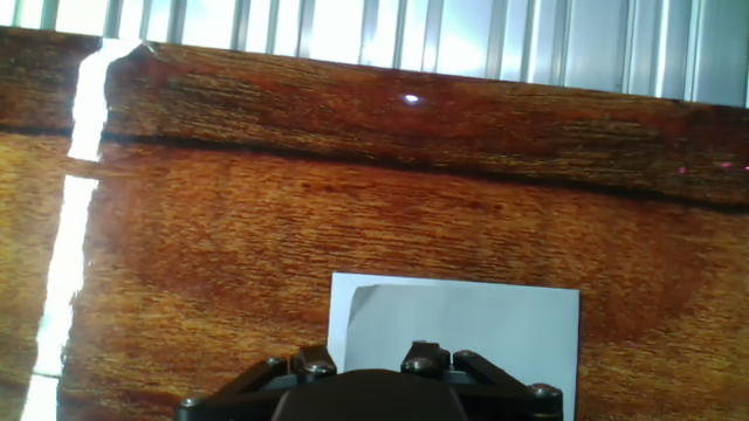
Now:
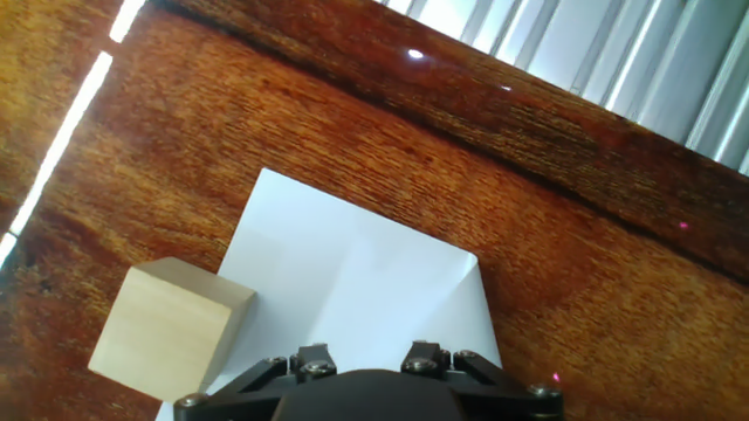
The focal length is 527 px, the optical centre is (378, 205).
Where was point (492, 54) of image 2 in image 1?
[523, 78]
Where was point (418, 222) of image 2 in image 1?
[510, 276]
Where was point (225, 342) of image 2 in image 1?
out of view
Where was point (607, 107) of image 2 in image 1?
[657, 94]
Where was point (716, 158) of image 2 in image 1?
out of view
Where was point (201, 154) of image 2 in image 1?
[266, 281]
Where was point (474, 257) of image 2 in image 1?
[577, 292]
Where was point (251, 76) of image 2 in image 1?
[289, 185]
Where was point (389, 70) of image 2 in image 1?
[425, 132]
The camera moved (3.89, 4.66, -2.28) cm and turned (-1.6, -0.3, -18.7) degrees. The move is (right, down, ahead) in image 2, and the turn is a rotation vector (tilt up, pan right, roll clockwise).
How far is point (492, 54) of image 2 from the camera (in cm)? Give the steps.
Same point in image 1: (523, 78)
Lens distortion: small
With the camera's turn undone = (523, 78) rotated by (1.6, 0.3, 18.7) degrees = (563, 117)
Disparity in x = 563 − 492 = 71 px
Pixels from centre = 563 − 378 = 185 px
Depth = (focal length × move right − pixels from centre × move ahead) ÷ disparity = (527 × 3.89 − 185 × (-2.28)) ÷ 71 = (2050.03 − (-421.8)) ÷ 71 = 2471.83 ÷ 71 = 34.8 cm
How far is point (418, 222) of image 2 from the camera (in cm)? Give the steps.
Same point in image 1: (510, 276)
Lens distortion: small
With the camera's turn undone = (510, 276) rotated by (1.6, 0.3, 18.7) degrees = (485, 300)
Disparity in y = 300 − 222 = 78 px
Pixels from centre = 300 − 205 = 95 px
Depth = (focal length × move down − pixels from centre × move ahead) ÷ disparity = (527 × 4.66 − 95 × (-2.28)) ÷ 78 = (2455.82 − (-216.6)) ÷ 78 = 2672.42 ÷ 78 = 34.3 cm
